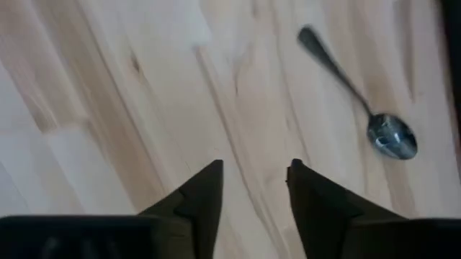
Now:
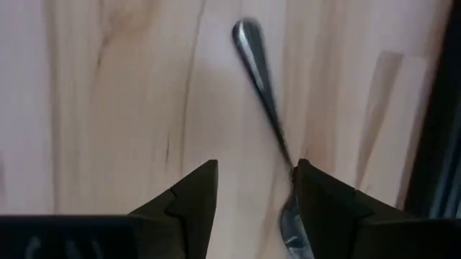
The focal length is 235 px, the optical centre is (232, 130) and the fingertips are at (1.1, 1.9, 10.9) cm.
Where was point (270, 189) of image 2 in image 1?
[354, 117]
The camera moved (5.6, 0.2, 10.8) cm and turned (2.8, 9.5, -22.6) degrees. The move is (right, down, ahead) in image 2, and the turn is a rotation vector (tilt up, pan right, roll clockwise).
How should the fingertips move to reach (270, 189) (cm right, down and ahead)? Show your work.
In image 1: (354, 117)
Lens distortion: small
With the camera's turn undone = (354, 117) rotated by (-2.8, -9.5, 22.6) degrees = (303, 166)
Disparity in x = 303 − 270 = 33 px
Pixels from centre = 303 − 232 = 71 px
Depth = (focal length × move right − pixels from centre × move ahead) ÷ disparity = (235 × 5.6 − 71 × 10.8) ÷ 33 = (1316 − 766.8) ÷ 33 = 549.2 ÷ 33 = 16.6 cm
Right of the camera = (x − centre x) × depth ÷ focal length = (270 − 232) × 16.6 ÷ 235 = 2.7 cm
Down from the camera = (y − centre y) × depth ÷ focal length = (189 − 130) × 16.6 ÷ 235 = 4.2 cm
From the fingertips = (right, down, depth) − fingertips = (2.7, 4.2, 16.6) − (1.1, 1.9, 10.9) = (1.6, 2.3, 5.7) cm
Is that point where the fingertips would close? no
